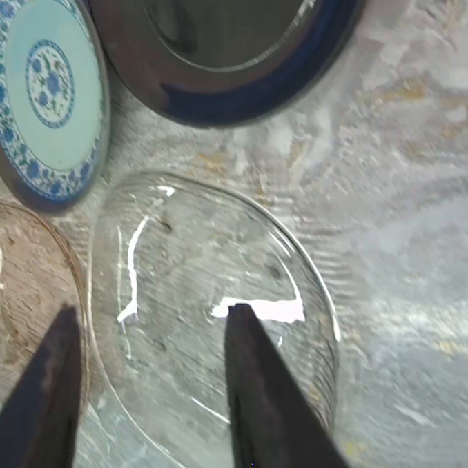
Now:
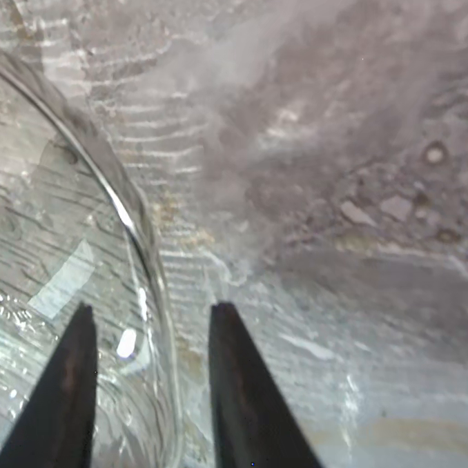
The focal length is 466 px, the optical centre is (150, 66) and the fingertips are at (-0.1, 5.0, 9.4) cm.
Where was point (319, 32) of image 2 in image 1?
[431, 234]
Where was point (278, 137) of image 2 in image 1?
[406, 281]
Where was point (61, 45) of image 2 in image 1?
[285, 211]
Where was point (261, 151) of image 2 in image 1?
[396, 288]
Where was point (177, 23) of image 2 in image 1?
[357, 215]
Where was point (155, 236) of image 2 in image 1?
[330, 333]
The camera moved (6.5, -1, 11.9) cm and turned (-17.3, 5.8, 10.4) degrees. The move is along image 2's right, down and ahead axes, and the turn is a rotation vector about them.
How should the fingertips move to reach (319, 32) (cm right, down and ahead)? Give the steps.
In image 1: (431, 234)
Lens distortion: small
Without the rotation = (431, 234) rotated by (17.3, -5.8, -10.4) degrees = (371, 39)
Shift in x = 371 - 319 = 52 px
Pixels from centre = 371 - 150 = 221 px
Depth = (focal length × move right - pixels from centre × move ahead) / shift = (466 × 6.5 - 221 × 11.9) / 52 = (3029 - 2629.9) / 52 = 399.1 / 52 = 7.7 cm
Right of the camera = (x - centre x) × depth / focal length = (319 - 150) × 7.7 / 466 = 2.8 cm
Down from the camera = (y - centre y) × depth / focal length = (32 - 66) × 7.7 / 466 = -0.6 cm
From the fingertips = (right, down, depth) - fingertips = (2.8, -0.6, 7.7) - (-0.1, 5.0, 9.4) = (2.9, -5.6, -1.7) cm
Between the fingers? no
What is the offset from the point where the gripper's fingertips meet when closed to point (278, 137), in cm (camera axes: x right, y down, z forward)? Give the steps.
In image 1: (406, 281)
Lens distortion: small
Without the rotation = (406, 281) rotated by (17.3, -5.8, -10.4) degrees = (351, 83)
Shift in x = 351 - 278 = 73 px
Pixels from centre = 351 - 150 = 201 px
Depth = (focal length × move right - pixels from centre × move ahead) / shift = (466 × 6.5 - 201 × 11.9) / 73 = (3029 - 2391.9) / 73 = 637.1 / 73 = 8.7 cm
Right of the camera = (x - centre x) × depth / focal length = (278 - 150) × 8.7 / 466 = 2.4 cm
Down from the camera = (y - centre y) × depth / focal length = (137 - 66) × 8.7 / 466 = 1.3 cm
From the fingertips = (right, down, depth) - fingertips = (2.4, 1.3, 8.7) - (-0.1, 5.0, 9.4) = (2.5, -3.7, -0.7) cm
Between the fingers? no
